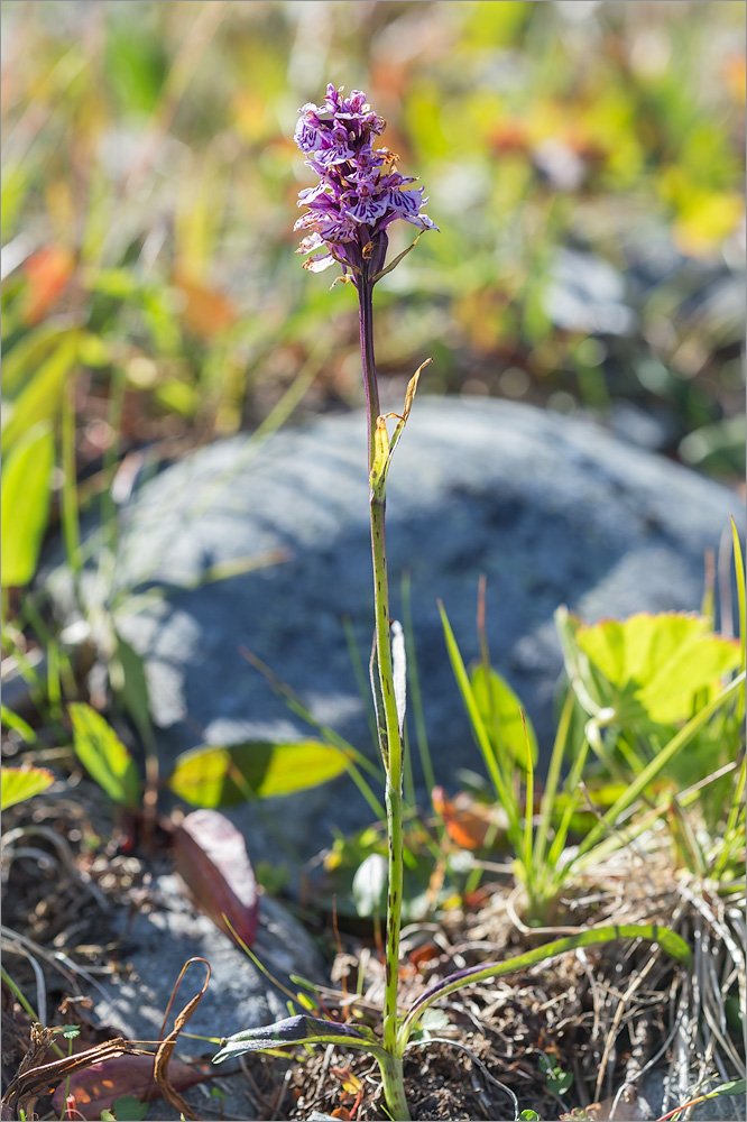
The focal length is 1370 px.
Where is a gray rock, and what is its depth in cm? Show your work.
Location: (435, 533)
Edge pixels: (130, 641), (727, 493)
Size in pixels = √((727 - 130)² + (641 - 493)²) = 615 px
Real size ≈ 20.6 cm
Depth = focal length × real size / size in pixels = 1370 × 20.6 / 615 = 45.9 cm
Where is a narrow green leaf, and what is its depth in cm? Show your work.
Location: (543, 955)
Edge pixels: (406, 1013), (666, 928)
Size in pixels = √((666 - 406)² + (1013 - 928)²) = 274 px
Real size ≈ 5.9 cm
Depth = focal length × real size / size in pixels = 1370 × 5.9 / 274 = 29.5 cm
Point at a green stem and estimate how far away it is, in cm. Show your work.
Location: (385, 686)
Edge pixels: (365, 275), (398, 1116)
Size in pixels = √((398 - 365)² + (1116 - 275)²) = 842 px
Real size ≈ 16.9 cm
Depth = focal length × real size / size in pixels = 1370 × 16.9 / 842 = 27.5 cm
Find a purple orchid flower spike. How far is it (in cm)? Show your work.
Location: (352, 187)
Edge pixels: (330, 84), (370, 282)
Size in pixels = √((370 - 330)² + (282 - 84)²) = 202 px
Real size ≈ 3.8 cm
Depth = focal length × real size / size in pixels = 1370 × 3.8 / 202 = 25.8 cm
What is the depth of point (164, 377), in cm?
56.0
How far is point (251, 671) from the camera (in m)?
0.424
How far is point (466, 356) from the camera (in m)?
0.618
